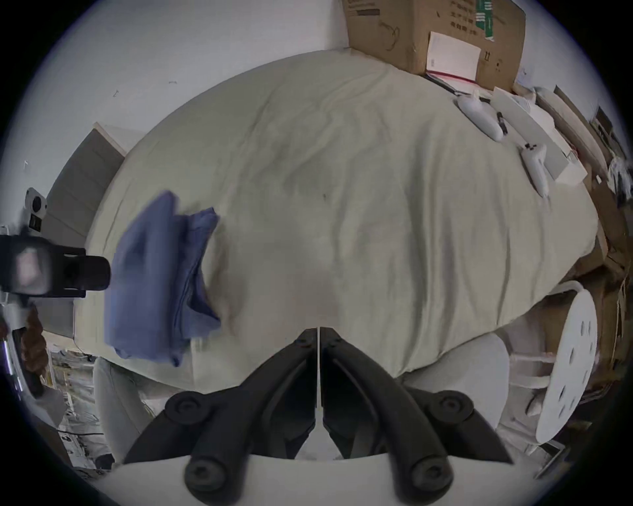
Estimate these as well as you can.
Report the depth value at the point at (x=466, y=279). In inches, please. Looks like 5 in.
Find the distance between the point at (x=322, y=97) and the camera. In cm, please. Depth: 29 cm.
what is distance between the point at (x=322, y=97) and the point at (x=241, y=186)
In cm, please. I'd say 25 cm.
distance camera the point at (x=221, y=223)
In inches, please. It's roughly 8 in from the lens.
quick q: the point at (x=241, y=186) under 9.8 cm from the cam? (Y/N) N
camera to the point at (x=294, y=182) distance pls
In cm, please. 21 cm or so.
